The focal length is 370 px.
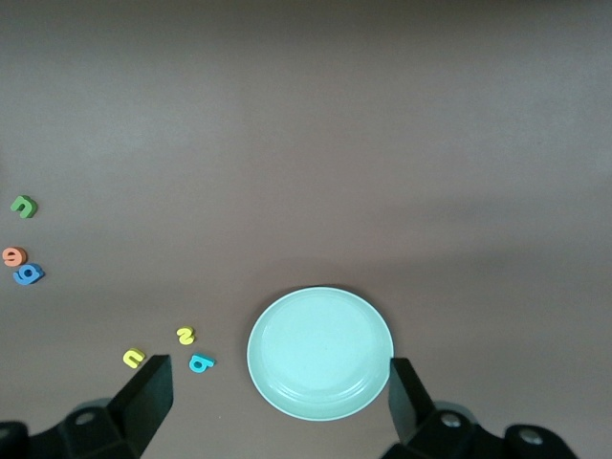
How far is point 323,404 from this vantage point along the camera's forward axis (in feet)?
1.732

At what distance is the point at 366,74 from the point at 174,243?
330mm

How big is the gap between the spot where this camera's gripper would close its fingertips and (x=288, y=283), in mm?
342

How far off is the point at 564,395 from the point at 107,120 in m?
0.739

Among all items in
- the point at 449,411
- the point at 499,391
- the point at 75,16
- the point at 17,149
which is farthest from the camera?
the point at 499,391

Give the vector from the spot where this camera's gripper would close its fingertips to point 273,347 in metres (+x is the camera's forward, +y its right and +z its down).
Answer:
(0.351, -0.038, 0.103)

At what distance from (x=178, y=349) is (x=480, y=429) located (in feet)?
1.613

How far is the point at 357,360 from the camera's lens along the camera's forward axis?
0.519 m

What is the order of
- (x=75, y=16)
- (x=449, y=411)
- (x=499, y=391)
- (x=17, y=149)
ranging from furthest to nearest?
(x=499, y=391) > (x=17, y=149) > (x=75, y=16) > (x=449, y=411)

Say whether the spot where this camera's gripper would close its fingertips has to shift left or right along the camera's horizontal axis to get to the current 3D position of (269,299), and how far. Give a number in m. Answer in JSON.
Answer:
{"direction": "left", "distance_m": 0.043}

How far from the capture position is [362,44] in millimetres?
449

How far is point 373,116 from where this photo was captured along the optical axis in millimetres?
464

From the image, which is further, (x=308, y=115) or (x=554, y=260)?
(x=554, y=260)

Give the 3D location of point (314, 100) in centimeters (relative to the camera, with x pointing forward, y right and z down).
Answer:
(46.1, 0.7, -16.2)

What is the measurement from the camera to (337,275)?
19.78 inches

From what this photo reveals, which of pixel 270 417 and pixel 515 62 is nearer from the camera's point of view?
pixel 515 62

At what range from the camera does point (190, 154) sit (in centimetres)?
47.2

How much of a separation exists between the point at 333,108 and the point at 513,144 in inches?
9.25

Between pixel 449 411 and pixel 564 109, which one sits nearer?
pixel 449 411

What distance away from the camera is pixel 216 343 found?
1.713 feet

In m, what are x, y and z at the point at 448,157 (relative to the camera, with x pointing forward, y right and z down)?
(0.473, 0.180, -0.095)

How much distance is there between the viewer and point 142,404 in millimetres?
123

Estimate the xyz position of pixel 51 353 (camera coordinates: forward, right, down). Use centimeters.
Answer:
(52.5, -36.9, 17.5)

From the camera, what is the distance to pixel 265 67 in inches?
17.84

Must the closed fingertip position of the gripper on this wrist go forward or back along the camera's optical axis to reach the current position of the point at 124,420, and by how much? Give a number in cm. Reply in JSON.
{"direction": "back", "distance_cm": 5.1}

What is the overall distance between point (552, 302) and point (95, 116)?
2.159ft

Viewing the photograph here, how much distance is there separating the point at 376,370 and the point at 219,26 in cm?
49.1
